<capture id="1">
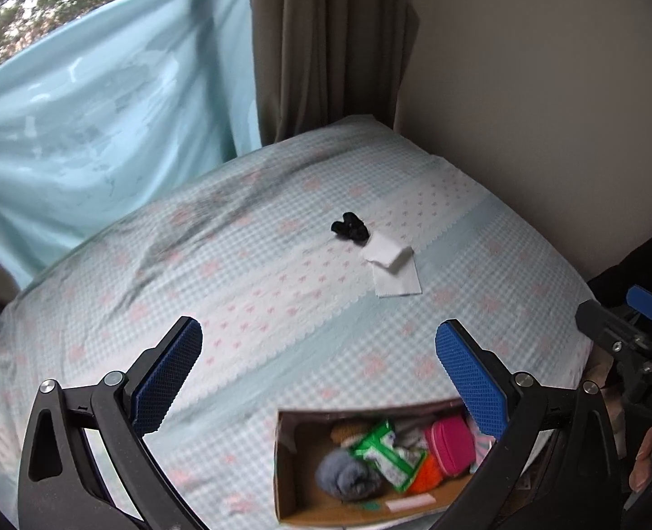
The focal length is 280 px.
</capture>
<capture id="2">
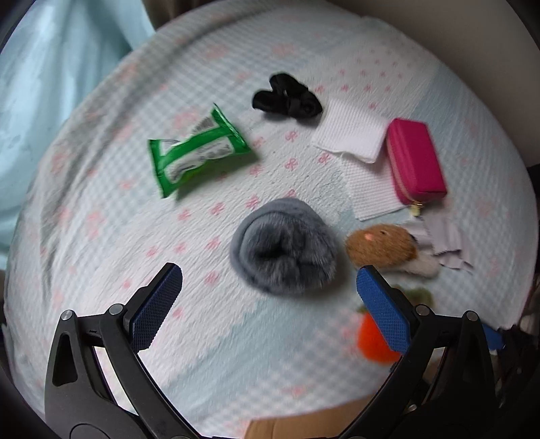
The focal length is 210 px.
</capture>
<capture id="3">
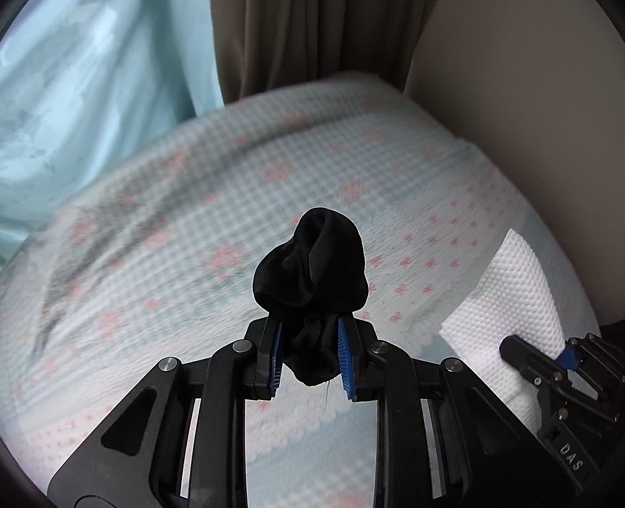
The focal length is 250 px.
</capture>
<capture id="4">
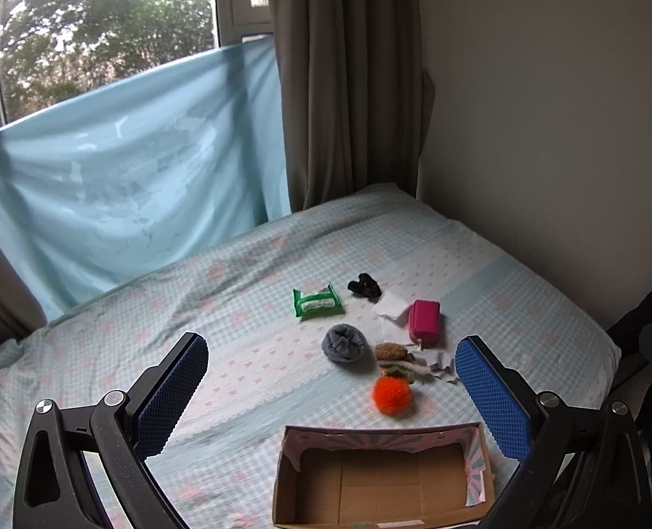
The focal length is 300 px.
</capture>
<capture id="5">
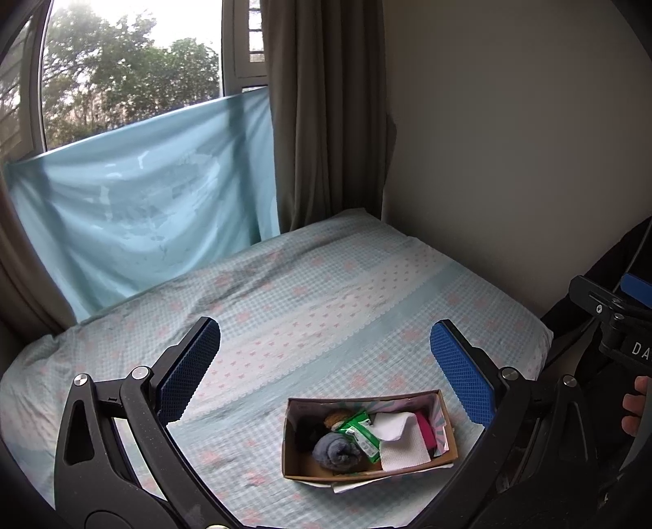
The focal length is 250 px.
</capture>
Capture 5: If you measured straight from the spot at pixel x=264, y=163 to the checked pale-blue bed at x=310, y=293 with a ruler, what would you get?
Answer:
639 mm
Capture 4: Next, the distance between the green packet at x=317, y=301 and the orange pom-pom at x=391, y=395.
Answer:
281 mm
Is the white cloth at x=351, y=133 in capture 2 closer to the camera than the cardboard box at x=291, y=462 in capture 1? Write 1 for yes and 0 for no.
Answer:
1
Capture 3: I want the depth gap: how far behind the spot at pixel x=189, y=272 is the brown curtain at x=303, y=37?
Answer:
109 mm
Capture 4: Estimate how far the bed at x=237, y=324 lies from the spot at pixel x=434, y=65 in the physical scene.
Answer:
1078 mm
